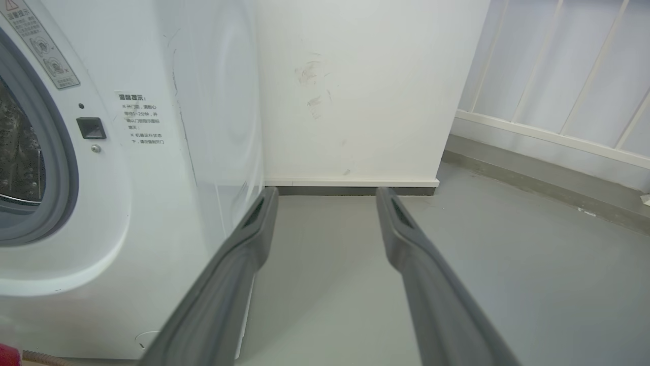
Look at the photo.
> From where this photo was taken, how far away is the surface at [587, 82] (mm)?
~1110 millimetres
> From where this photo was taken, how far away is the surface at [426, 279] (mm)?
~73 millimetres
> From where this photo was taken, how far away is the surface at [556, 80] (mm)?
~1178 millimetres
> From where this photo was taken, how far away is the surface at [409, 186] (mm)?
~1030 millimetres
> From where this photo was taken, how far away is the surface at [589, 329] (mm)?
~590 millimetres
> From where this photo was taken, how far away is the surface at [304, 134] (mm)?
~917 millimetres
